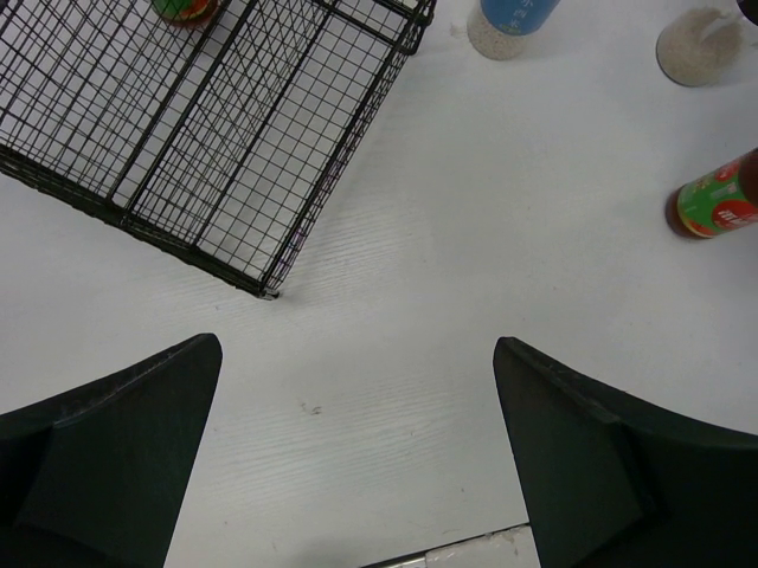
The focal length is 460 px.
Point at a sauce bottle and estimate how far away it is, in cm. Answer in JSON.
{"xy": [717, 204], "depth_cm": 35.9}
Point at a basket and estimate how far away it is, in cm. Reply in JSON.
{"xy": [206, 139], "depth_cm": 38.7}
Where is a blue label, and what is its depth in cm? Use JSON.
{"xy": [512, 20], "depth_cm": 35.7}
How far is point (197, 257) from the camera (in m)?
0.36
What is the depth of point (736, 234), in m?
0.42
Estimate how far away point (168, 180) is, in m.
0.37
